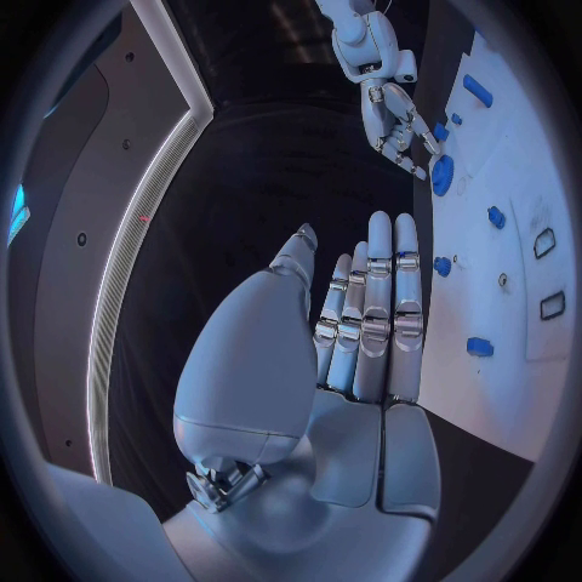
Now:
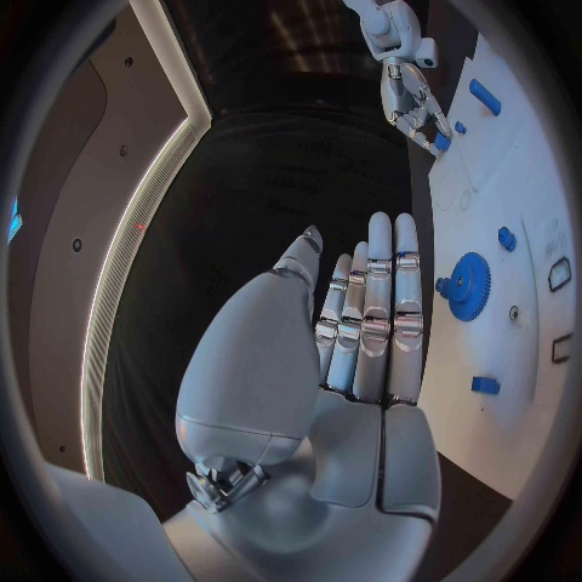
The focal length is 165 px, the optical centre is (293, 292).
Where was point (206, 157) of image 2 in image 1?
[209, 147]
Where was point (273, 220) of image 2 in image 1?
[277, 207]
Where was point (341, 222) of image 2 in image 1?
[344, 209]
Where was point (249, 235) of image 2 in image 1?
[254, 223]
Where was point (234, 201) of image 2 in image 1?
[238, 191]
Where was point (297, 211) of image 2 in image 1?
[301, 199]
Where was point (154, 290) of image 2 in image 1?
[160, 280]
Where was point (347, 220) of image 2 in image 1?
[350, 207]
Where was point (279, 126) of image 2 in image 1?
[282, 116]
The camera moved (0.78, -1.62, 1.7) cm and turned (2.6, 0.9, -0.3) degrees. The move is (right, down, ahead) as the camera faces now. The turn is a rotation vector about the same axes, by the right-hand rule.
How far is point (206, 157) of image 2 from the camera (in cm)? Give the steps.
Match in image 1: (209, 147)
Lens distortion: too large to triangulate
Depth by eye: about 94.8 cm
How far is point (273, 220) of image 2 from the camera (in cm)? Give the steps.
Match in image 1: (277, 207)
Lens distortion: too large to triangulate
Depth by eye: about 68.9 cm
